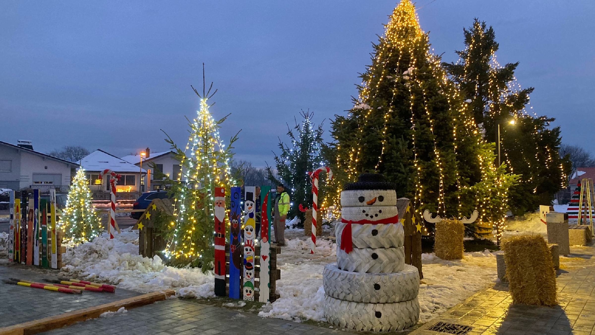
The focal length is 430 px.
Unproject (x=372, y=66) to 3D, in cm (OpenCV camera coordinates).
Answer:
(237, -322, 1380)

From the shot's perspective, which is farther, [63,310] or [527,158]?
[527,158]

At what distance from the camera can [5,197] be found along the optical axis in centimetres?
3344

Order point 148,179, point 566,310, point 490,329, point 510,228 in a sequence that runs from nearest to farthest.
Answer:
1. point 490,329
2. point 566,310
3. point 510,228
4. point 148,179

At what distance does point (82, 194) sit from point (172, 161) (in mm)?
39596

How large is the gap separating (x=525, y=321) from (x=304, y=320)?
2846mm

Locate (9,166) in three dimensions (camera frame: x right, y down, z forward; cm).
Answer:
(-2600, -9, 3919)

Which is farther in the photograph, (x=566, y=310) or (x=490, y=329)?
(x=566, y=310)

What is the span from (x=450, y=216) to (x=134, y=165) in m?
46.3

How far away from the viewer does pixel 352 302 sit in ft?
17.6

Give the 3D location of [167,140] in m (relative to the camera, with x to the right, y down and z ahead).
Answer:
(-2.83, -0.58, 9.43)

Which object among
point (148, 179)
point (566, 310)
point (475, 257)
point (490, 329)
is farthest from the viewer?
point (148, 179)

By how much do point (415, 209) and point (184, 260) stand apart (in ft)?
21.0

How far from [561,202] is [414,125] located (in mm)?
55673

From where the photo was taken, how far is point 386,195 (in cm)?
560

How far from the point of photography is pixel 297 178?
2042 centimetres

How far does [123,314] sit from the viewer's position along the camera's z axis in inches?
235

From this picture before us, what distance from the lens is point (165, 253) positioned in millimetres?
9148

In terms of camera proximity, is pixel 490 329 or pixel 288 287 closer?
pixel 490 329

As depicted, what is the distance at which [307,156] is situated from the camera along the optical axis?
806 inches

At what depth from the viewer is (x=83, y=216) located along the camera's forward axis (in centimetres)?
1270

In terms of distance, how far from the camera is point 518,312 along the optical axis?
6074 millimetres

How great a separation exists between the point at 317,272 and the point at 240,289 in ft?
7.89
